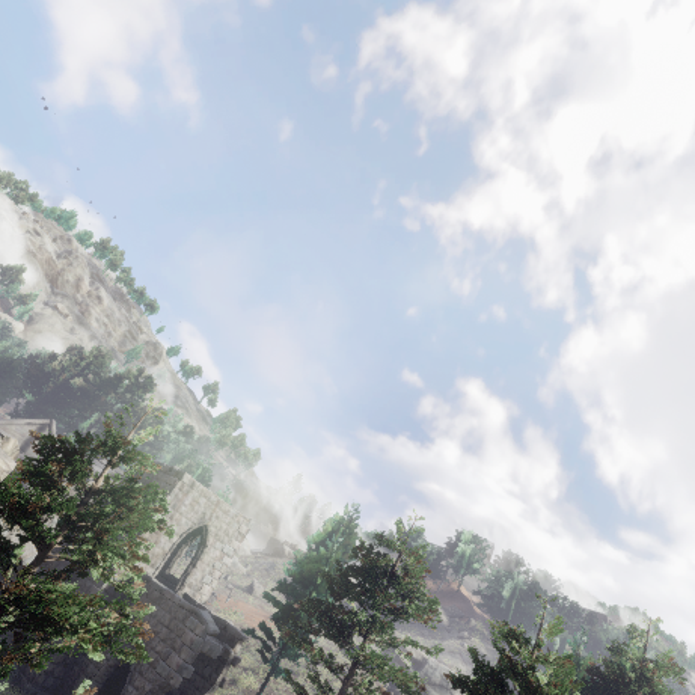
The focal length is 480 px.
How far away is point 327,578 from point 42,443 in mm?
13001

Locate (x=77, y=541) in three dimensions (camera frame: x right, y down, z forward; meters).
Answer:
(-5.99, 4.36, 11.60)

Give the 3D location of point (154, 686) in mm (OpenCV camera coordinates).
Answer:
(-7130, 12756, 19379)

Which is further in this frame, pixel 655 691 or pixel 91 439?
pixel 655 691

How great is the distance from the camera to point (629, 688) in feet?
59.6

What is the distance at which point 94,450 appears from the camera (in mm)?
12681

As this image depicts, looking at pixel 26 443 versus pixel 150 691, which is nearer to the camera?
pixel 150 691

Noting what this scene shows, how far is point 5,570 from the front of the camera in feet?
38.7

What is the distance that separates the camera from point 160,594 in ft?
73.4

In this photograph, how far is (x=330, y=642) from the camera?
51.0 meters

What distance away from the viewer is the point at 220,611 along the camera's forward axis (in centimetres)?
4564

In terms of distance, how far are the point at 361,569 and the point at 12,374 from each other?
54.2 meters

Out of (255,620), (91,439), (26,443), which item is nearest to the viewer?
(91,439)

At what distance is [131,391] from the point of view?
193 feet

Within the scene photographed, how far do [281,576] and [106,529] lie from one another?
245ft

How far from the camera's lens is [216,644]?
20910mm

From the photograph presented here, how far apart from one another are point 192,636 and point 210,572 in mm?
7076

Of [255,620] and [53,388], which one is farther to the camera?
[53,388]

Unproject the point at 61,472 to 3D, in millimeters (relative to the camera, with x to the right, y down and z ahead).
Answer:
(-6508, 2862, 11825)

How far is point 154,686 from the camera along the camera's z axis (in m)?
19.4

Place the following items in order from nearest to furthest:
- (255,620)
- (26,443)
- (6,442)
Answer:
(6,442) < (26,443) < (255,620)

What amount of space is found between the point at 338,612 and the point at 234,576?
51595mm

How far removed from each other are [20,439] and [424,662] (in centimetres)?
4107
